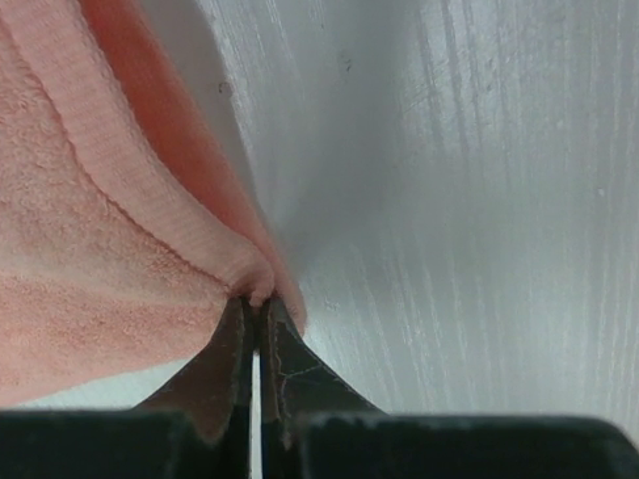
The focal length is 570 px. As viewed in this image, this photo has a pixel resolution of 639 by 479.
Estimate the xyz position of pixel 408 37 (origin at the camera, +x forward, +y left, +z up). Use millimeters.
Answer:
(112, -17, 39)

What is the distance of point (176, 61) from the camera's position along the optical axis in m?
0.12

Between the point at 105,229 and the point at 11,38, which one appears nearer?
the point at 11,38

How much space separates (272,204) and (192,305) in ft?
0.12

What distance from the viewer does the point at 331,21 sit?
0.11 m

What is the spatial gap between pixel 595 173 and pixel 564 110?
0.057ft

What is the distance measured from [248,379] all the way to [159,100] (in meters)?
0.06

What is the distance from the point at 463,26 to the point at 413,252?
54 mm

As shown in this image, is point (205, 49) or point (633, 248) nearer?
point (205, 49)

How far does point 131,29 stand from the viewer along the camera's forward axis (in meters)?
0.11

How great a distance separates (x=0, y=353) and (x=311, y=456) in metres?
0.16

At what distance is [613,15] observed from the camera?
4.30 inches

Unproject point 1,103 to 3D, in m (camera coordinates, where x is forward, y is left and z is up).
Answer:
(0.115, 0.068, 0.029)

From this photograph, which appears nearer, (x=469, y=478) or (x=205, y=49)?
(x=469, y=478)

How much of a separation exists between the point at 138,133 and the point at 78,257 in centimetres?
3.8

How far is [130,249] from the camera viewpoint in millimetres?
135

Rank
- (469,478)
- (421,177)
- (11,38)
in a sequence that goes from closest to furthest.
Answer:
(469,478), (11,38), (421,177)

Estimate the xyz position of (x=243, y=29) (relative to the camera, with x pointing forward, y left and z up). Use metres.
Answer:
(0.111, 0.015, 0.041)

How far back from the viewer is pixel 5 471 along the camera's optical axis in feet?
0.10

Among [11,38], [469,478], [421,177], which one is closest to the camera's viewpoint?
[469,478]

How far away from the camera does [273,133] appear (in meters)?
0.12

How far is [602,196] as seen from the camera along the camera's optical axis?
131mm

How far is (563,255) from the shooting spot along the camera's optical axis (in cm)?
14.1
